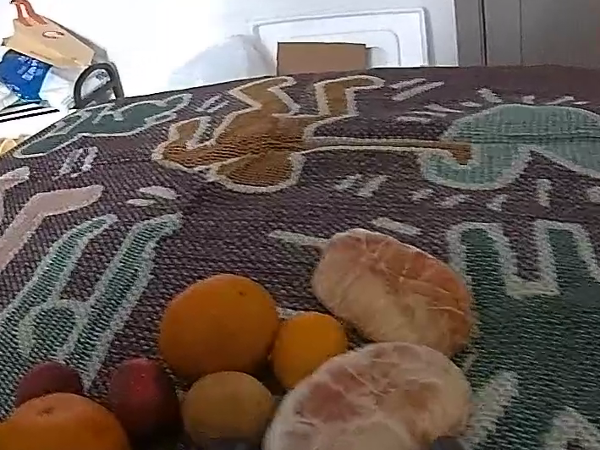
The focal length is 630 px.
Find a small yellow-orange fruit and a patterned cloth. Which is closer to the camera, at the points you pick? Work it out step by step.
Small yellow-orange fruit: pixel (311, 336), depth ≈ 19.1 cm
Patterned cloth: pixel (597, 206), depth ≈ 26.1 cm
Compare the depths: 19.1 < 26.1
Closer: small yellow-orange fruit
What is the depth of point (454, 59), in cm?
155.2
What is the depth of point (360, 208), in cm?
28.1
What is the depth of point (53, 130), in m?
0.454
